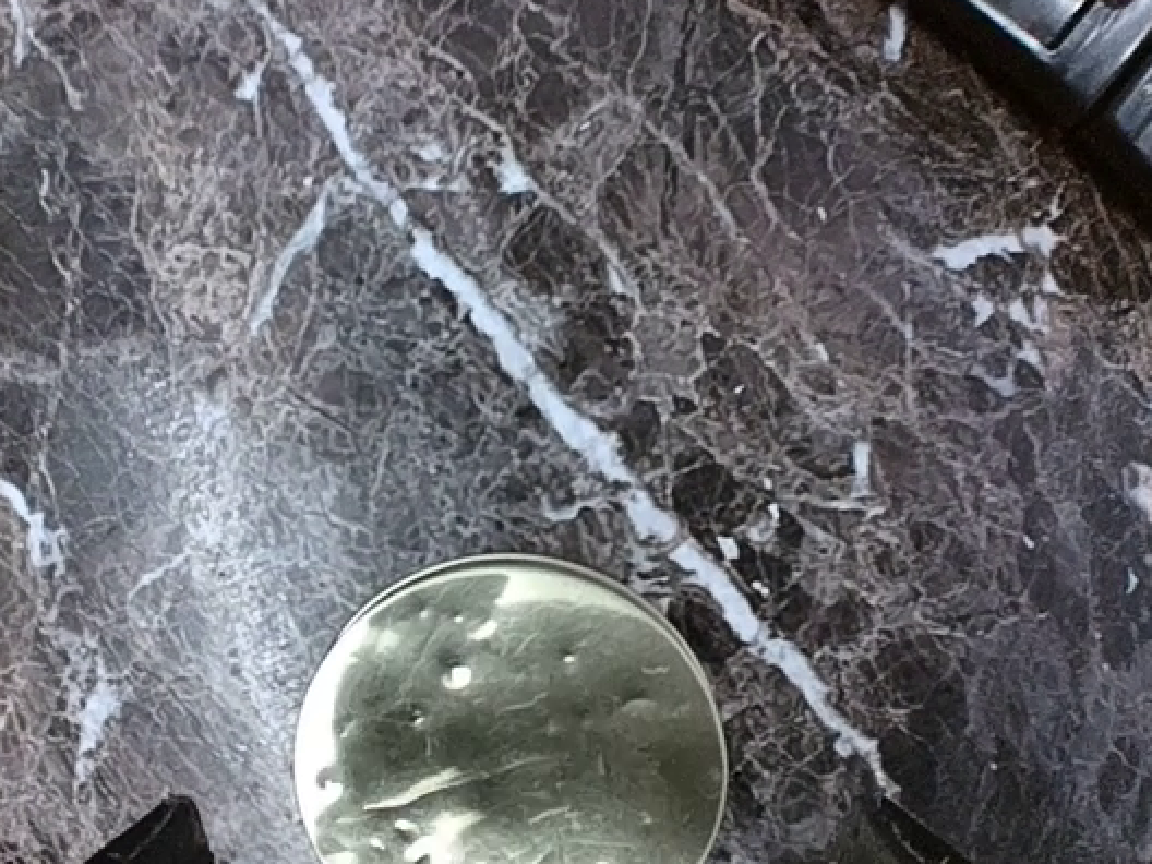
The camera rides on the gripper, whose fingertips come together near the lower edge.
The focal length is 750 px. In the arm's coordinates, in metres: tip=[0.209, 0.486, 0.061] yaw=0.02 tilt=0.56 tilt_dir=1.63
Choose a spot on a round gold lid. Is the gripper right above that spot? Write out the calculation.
Round gold lid: pixel (509, 753)
Going straight down, the gripper lands at: (528, 778)
Error right in the picture ≈ -0.004 m
Error up in the picture ≈ 0.005 m
Picture right, in the arm's axes = (cos(yaw), sin(yaw)) = (cos(0.02), sin(0.02)) = (1.000, 0.020)
Picture up, in the arm's axes = (-sin(yaw), cos(yaw)) = (-0.020, 1.000)
Move = error right * picture right + error up * picture up = -0.004 * (1.000, 0.020) + 0.005 * (-0.020, 1.000) = (-0.004, 0.005) m
New position = tip + move = (0.209, 0.486) + (-0.004, 0.005) = (0.205, 0.491) m
Length of the move = sqrt((-0.004)^2 + 0.005^2) = 0.006 m
Lined up (within 0.02 m)? 0.006 < 0.02, so yes
